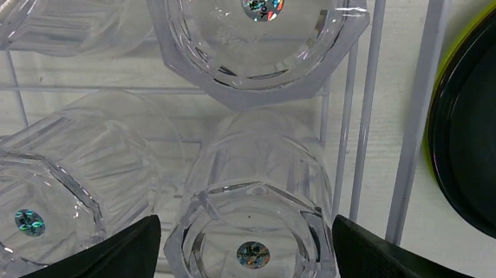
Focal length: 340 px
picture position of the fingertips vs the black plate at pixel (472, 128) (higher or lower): Lower
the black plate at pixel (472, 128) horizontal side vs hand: Right
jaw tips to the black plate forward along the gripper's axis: 0.060 meters
